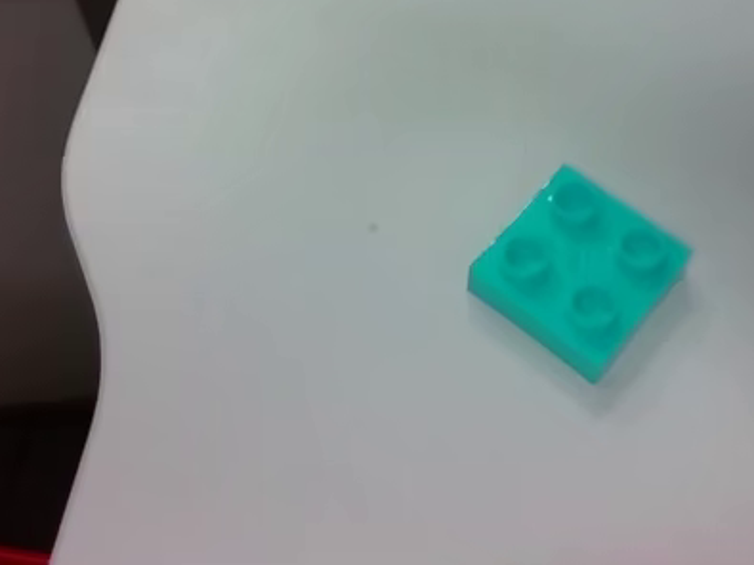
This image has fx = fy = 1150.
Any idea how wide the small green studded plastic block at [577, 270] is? 3.0 centimetres
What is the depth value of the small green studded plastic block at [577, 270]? 21.7 centimetres
